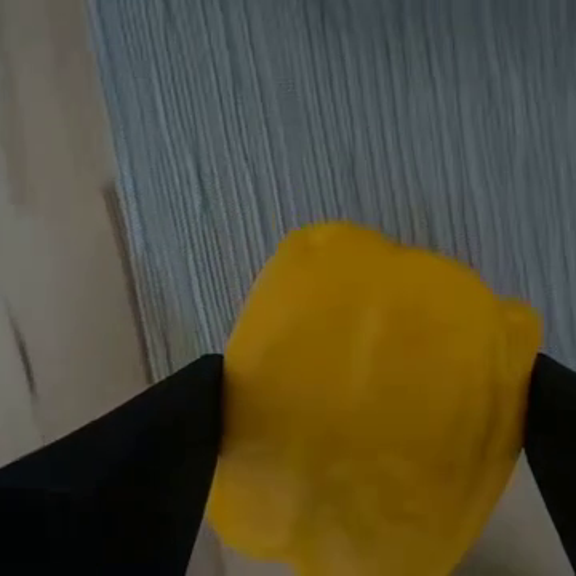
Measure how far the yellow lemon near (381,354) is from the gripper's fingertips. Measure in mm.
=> about 15 millimeters
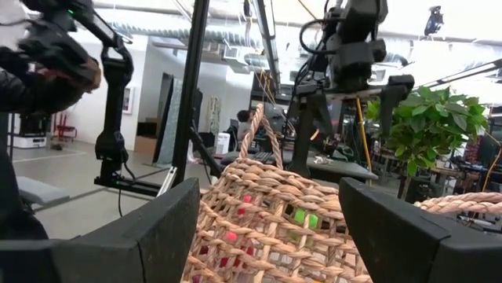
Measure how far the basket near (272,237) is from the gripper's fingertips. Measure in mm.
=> about 114 millimeters
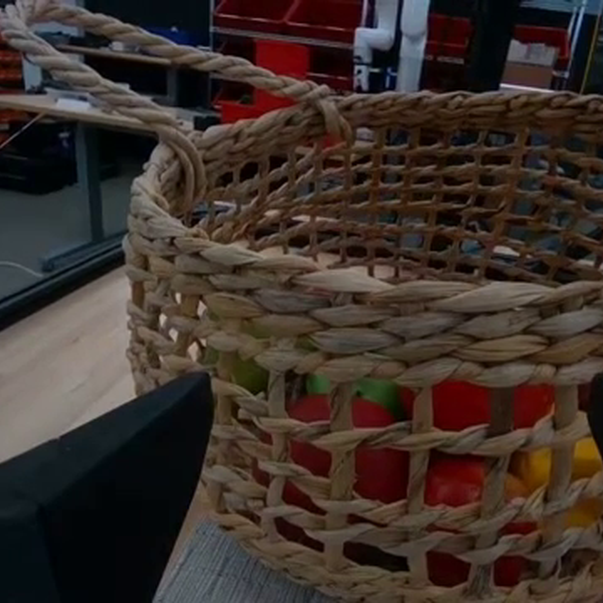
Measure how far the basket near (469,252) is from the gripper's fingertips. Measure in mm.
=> about 309 millimeters
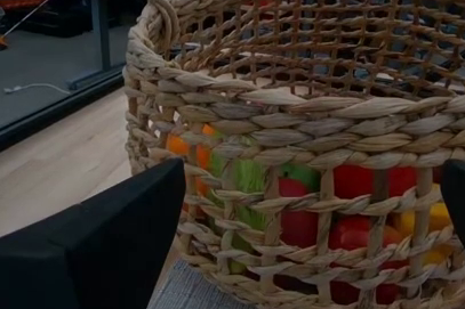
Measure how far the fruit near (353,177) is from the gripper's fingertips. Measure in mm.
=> about 63 millimeters
